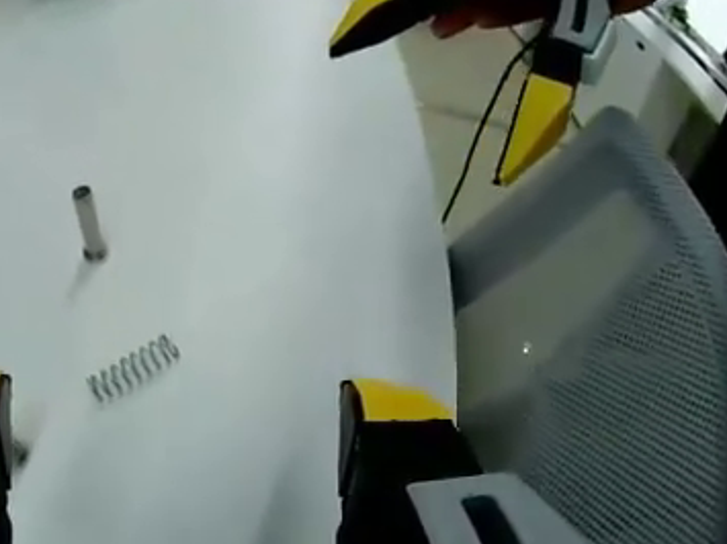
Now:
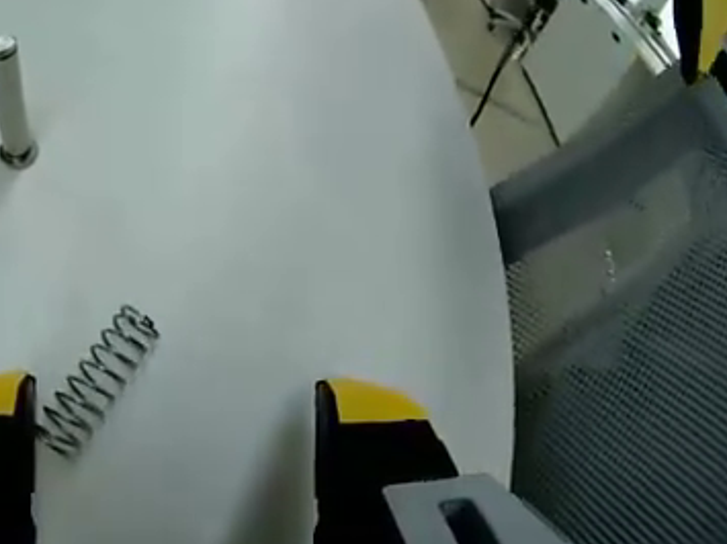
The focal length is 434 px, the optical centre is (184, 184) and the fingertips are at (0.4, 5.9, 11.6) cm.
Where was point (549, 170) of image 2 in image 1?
[503, 216]
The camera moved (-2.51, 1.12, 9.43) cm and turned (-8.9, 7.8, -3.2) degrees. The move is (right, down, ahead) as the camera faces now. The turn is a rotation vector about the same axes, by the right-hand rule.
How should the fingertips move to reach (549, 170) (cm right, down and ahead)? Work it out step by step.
Match in image 1: (503, 216)
Lens distortion: too large to triangulate
Estimated depth: about 18.1 cm
Right of the camera: about 20.7 cm
Down from the camera: about -0.8 cm
Offset = (right, down, depth) - fingertips = (20.7, -0.8, 18.1) - (0.4, 5.9, 11.6) = (20.3, -6.7, 6.5) cm
Would the fingertips close on that exact spot? no
